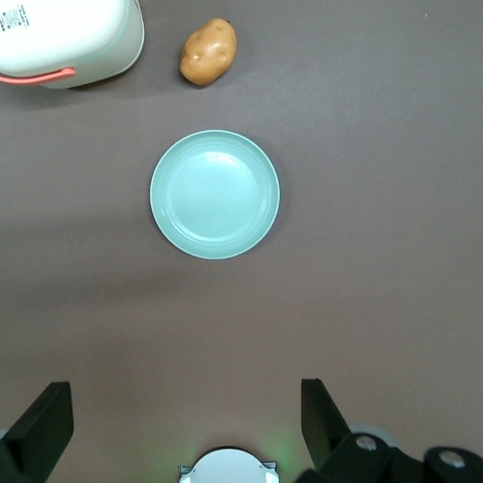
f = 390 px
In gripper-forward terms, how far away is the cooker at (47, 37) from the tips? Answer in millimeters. 282
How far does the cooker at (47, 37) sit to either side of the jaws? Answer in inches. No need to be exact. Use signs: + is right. -7
